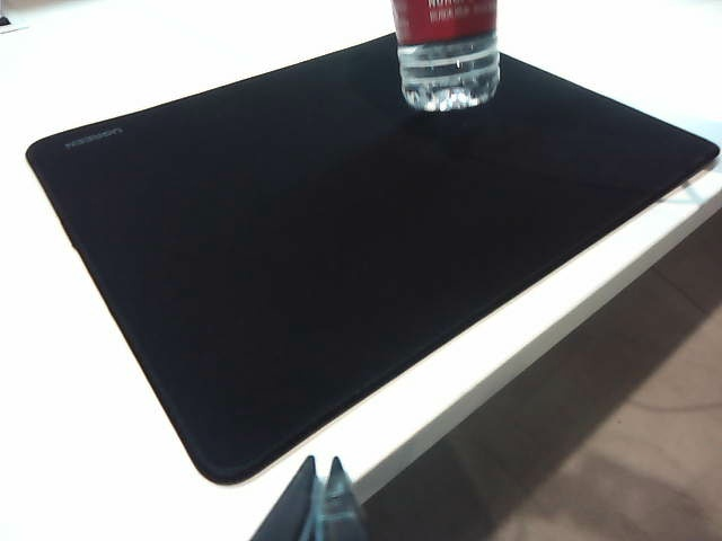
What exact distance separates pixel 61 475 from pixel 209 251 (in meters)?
0.119

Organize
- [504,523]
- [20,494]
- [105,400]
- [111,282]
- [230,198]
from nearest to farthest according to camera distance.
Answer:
[20,494]
[105,400]
[111,282]
[230,198]
[504,523]

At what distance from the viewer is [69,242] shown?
0.274 m

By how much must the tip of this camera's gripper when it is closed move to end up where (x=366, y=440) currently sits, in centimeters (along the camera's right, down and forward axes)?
(0.8, 2.6, 10.0)

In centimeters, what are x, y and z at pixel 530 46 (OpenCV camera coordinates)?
(13.9, -19.6, 44.7)

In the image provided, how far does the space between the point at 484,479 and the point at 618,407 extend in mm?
280

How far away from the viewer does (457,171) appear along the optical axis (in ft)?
1.026

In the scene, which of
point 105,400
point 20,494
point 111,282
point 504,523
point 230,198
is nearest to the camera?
point 20,494

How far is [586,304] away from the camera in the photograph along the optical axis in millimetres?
247

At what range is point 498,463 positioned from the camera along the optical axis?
2.689ft

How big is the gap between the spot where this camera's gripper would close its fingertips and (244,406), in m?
0.115

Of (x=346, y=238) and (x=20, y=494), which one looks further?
(x=346, y=238)

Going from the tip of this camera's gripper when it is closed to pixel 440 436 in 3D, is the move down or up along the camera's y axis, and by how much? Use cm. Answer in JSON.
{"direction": "down", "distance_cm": 3.0}

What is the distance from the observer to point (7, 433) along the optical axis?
0.197 meters

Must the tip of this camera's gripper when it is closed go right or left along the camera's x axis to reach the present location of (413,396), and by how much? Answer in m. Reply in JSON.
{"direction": "right", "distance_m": 0.027}

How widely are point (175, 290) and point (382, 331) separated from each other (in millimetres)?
102

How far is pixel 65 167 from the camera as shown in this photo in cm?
31.9

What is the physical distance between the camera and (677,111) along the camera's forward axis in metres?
0.366

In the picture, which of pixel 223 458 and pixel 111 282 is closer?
pixel 223 458

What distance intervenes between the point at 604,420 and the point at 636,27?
63.9 cm

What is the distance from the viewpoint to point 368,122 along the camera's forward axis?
13.96 inches

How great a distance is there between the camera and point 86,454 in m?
0.191

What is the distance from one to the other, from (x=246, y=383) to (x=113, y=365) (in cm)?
6.0

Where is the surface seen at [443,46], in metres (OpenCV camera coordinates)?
(0.042, -0.130, 0.298)

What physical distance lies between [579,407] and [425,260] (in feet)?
2.468

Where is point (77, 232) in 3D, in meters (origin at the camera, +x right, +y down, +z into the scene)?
(-0.157, -0.021, 0.275)
